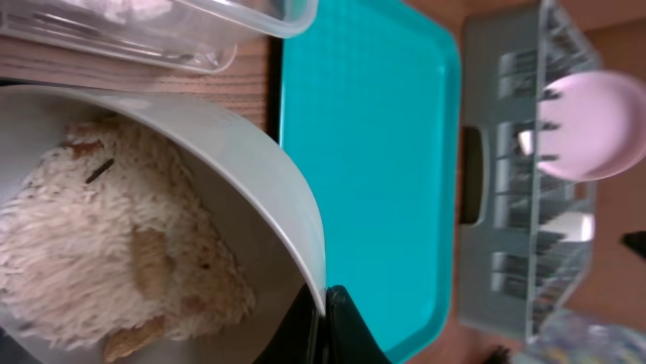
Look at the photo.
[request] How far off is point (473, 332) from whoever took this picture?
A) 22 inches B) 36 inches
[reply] A
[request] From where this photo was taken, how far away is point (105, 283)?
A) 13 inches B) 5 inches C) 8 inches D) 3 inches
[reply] B
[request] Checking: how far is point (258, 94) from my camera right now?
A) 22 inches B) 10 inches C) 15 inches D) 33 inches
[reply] B
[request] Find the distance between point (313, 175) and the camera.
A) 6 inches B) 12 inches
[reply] B
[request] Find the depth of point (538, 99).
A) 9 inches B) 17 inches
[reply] B
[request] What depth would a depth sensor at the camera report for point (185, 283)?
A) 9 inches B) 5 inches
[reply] B
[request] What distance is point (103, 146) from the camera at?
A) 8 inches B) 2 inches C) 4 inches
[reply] C
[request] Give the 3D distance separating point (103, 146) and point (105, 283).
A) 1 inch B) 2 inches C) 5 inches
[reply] B
